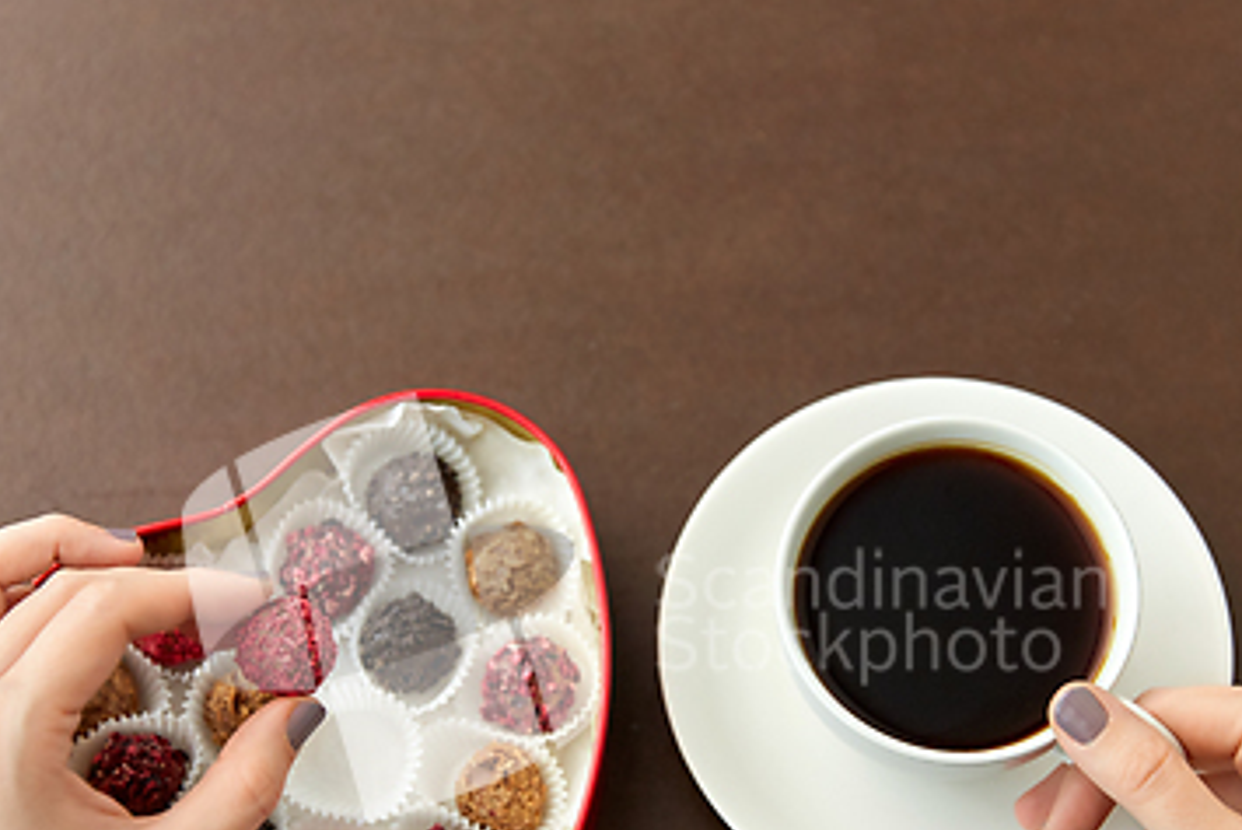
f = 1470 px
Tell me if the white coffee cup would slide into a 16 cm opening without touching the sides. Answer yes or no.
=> yes
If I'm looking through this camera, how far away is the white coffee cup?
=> approx. 36.6 cm
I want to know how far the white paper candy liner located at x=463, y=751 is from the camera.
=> approx. 40.4 cm
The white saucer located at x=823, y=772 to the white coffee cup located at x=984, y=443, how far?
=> approx. 9.7 cm
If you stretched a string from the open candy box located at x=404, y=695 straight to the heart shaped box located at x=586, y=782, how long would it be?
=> approx. 5.6 cm
